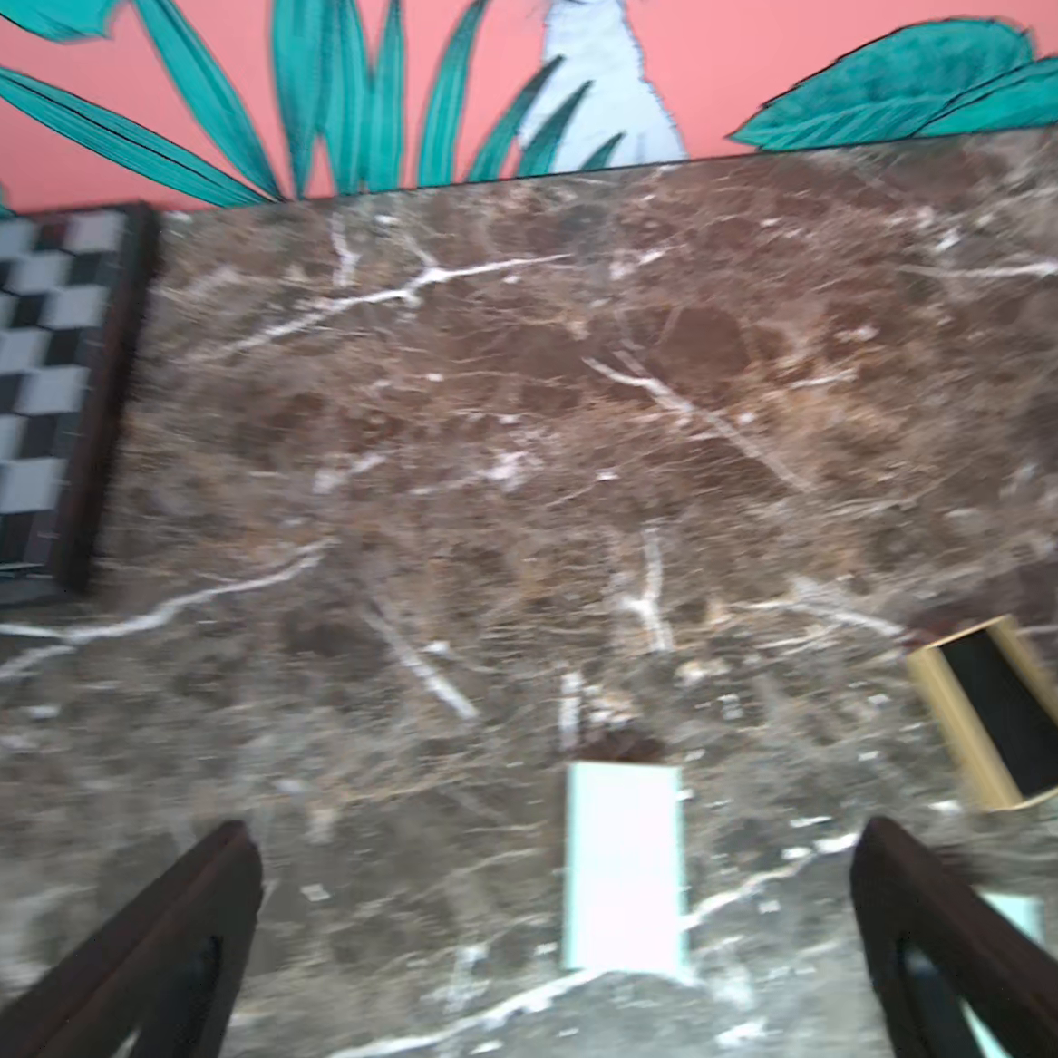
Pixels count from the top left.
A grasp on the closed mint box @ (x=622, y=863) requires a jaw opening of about 5.6 cm.
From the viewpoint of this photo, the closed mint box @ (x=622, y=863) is 28.2 cm away.
